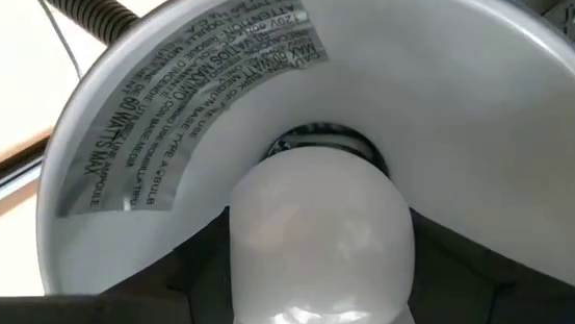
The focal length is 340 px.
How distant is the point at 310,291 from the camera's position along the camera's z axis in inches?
3.29

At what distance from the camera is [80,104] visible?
0.09 metres

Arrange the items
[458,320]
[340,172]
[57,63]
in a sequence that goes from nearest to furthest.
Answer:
[458,320]
[340,172]
[57,63]

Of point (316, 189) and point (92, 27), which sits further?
point (92, 27)

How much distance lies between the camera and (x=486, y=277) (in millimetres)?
61

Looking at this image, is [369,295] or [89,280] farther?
[89,280]

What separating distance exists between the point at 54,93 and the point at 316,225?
41.1 centimetres

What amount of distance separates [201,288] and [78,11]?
0.379 ft

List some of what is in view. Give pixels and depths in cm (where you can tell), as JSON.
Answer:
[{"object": "lightbulb", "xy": [321, 248], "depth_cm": 8.5}, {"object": "lamp shade", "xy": [470, 109]}]

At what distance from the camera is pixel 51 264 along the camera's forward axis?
0.329ft

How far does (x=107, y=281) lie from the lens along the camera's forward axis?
117 millimetres

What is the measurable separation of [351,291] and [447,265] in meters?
0.02

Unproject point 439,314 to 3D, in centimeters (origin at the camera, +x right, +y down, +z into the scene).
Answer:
(3.4, 3.4, 7.5)

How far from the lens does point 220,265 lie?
3.00 inches

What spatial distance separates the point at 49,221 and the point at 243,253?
2.35 inches

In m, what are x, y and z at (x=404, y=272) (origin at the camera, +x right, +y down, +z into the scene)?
(0.029, 0.028, 0.084)

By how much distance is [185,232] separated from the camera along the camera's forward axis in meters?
0.14

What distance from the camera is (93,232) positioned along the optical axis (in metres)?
0.11
